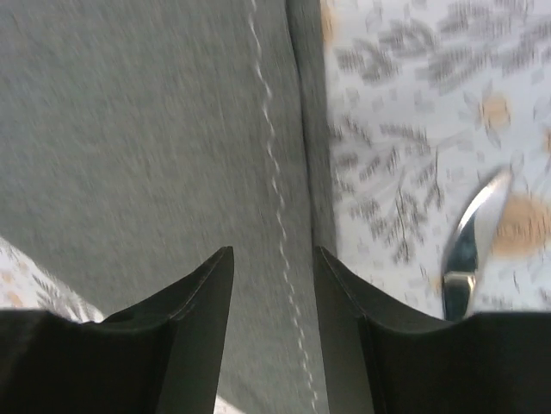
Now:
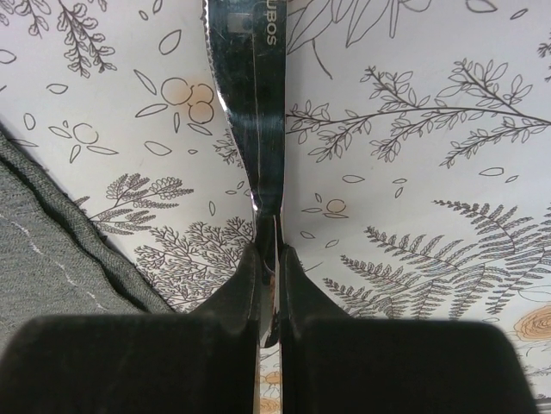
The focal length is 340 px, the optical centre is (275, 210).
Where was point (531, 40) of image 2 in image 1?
out of view
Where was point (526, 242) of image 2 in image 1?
out of view
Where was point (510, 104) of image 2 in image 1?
out of view
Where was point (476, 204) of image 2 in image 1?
out of view
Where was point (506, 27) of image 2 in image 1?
out of view
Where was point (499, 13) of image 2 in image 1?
out of view
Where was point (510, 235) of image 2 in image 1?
out of view
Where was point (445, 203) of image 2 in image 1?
out of view
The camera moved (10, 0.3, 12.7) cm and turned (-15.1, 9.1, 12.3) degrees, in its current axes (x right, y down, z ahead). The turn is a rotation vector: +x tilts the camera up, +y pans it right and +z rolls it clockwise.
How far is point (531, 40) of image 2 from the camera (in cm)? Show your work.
In image 1: out of view, so can't triangulate
Depth by eye ≈ 9.6 cm
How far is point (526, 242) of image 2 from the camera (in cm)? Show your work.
In image 1: out of view, so can't triangulate
Depth by eye ≈ 15.0 cm
